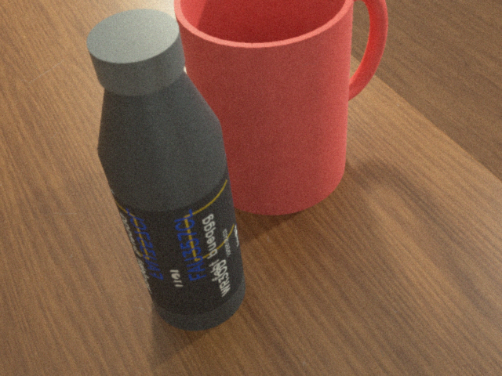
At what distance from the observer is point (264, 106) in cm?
28.1

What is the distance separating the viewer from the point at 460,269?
307 mm

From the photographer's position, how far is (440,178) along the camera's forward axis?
347mm

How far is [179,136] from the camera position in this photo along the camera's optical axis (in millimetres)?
212

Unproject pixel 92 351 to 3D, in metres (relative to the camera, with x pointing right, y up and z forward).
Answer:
(-0.075, -0.077, 0.293)

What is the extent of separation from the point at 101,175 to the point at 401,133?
0.182 meters

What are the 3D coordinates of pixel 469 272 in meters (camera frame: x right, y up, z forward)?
(0.108, -0.042, 0.305)

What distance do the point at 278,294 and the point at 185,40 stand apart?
0.130 m

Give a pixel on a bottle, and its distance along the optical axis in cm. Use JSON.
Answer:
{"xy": [167, 170], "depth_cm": 21.6}

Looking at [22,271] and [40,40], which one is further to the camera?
[40,40]

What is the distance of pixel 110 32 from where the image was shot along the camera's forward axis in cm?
20.1

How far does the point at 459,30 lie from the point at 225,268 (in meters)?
1.482

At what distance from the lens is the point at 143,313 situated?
0.998 feet

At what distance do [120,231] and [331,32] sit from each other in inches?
6.23

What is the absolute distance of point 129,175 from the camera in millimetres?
218

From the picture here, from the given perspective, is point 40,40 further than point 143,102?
Yes

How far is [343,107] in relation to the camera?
311 mm

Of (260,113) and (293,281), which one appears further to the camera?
(293,281)
